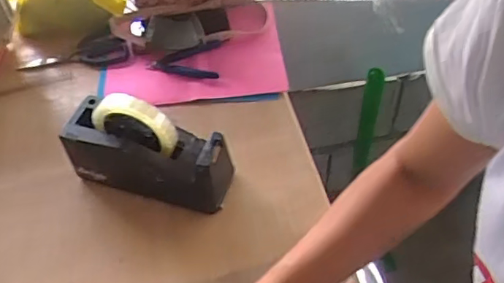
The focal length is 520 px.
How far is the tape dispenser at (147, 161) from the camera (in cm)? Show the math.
Edges: (63, 128), (233, 176)
Physical size ≈ 21.8 cm
Apparent size = √((233 - 63)² + (176 - 128)²) = 177 px
Depth = focal length × physical size / apparent size = 520 × 21.8 / 177 = 64.0 cm
